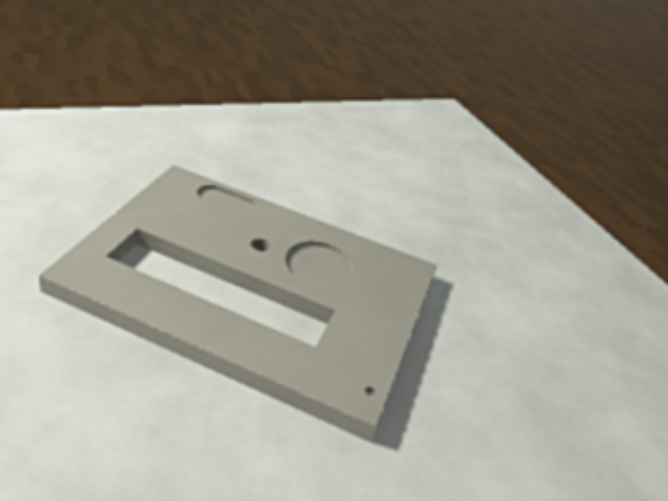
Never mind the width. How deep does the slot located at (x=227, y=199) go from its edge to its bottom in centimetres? about 0.4 cm
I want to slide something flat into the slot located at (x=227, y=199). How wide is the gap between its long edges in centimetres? about 2.1 cm
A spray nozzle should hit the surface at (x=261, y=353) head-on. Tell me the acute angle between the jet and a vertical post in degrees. about 0 degrees
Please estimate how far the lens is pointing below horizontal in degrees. about 37 degrees
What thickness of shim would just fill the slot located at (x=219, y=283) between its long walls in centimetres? about 3.4 cm
